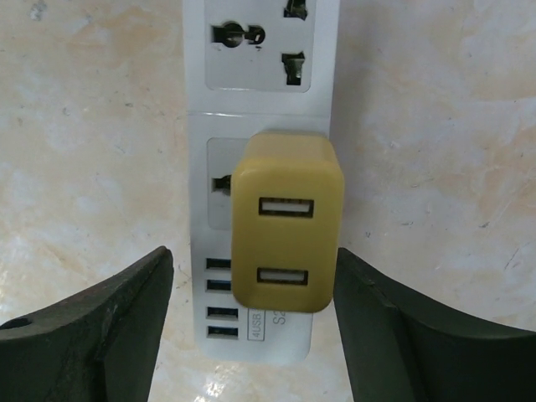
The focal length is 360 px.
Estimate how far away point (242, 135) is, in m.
0.122
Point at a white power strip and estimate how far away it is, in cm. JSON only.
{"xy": [259, 43], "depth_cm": 11.3}
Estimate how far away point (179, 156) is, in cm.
15.8
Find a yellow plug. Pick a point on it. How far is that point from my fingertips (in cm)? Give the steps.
Where the fingertips would meet: at (253, 253), depth ≈ 14.9 cm
Yellow plug: at (286, 177), depth ≈ 8.9 cm
Ahead = object depth − fingertip depth = 8.9 − 14.9 = -6.0 cm
Right of the fingertips ≈ 1.0 cm
Down from the fingertips ≈ -2.7 cm
Distance = √(ahead² + right² + down²) = √((-6.0)² + 1.0² + (-2.7)²) = 6.7 cm
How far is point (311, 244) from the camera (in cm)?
9.5
